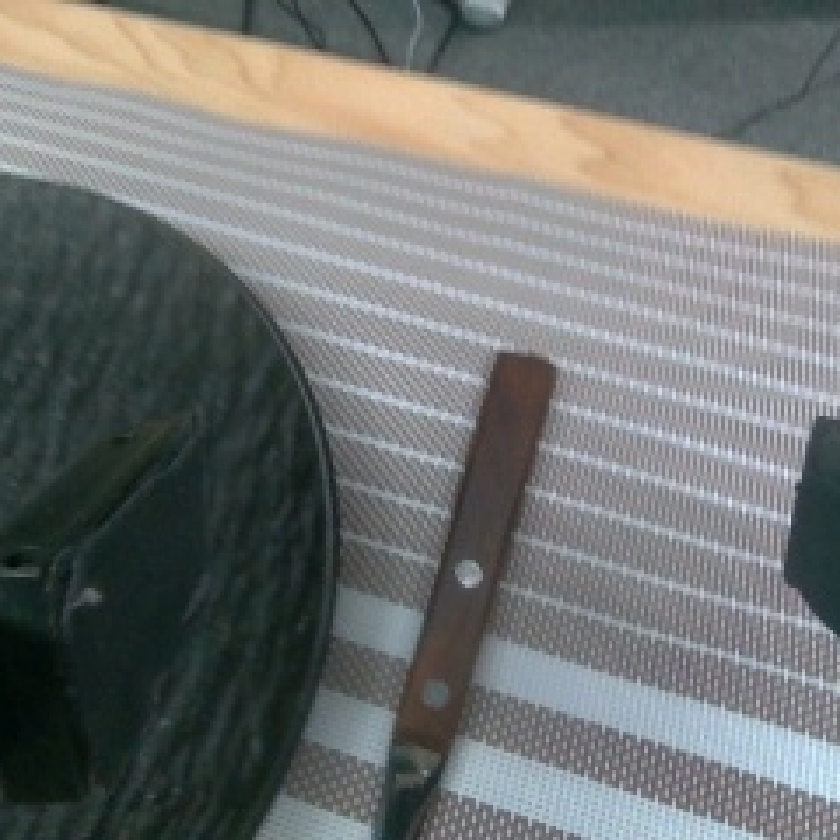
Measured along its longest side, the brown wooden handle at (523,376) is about 95 millimetres.
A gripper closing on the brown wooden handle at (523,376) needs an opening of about 13 millimetres.
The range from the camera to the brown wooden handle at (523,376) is 194 millimetres.
